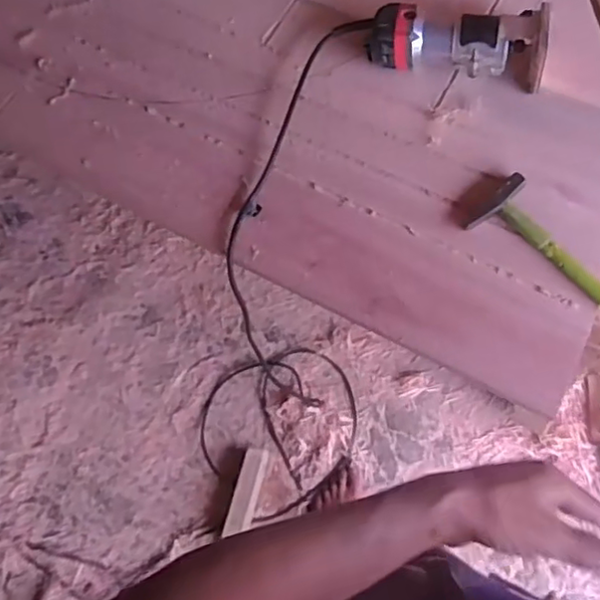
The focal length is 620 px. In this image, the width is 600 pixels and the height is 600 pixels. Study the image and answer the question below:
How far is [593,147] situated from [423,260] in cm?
25.2

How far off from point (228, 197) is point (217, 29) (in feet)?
0.883

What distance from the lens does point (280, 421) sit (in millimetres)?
1399

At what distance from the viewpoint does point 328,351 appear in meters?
1.435

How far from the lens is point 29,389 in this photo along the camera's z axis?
1511mm

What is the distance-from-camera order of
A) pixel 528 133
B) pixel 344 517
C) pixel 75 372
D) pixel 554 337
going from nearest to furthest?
1. pixel 344 517
2. pixel 554 337
3. pixel 528 133
4. pixel 75 372

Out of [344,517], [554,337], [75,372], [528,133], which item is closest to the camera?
[344,517]

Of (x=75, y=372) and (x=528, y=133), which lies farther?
(x=75, y=372)

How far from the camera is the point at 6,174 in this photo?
172.7cm

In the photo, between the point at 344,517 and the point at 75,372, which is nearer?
the point at 344,517

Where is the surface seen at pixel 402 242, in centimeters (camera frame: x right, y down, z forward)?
(12.5, -7.3, 71.2)

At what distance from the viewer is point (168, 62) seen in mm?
851

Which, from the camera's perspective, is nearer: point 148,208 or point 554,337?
point 554,337

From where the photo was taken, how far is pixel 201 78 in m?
0.835

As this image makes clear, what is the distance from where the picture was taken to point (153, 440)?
1.443 m

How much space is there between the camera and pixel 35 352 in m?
1.548

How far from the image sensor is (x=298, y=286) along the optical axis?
719 millimetres

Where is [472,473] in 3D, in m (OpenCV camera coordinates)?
(0.127, 0.119, 0.450)

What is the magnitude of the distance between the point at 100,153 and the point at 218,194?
168 millimetres

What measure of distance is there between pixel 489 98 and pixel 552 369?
34.5cm

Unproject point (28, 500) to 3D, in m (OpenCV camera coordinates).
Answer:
(-0.528, 0.383, 1.442)

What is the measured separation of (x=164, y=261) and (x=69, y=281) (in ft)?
0.751

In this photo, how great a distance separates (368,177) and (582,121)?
273mm
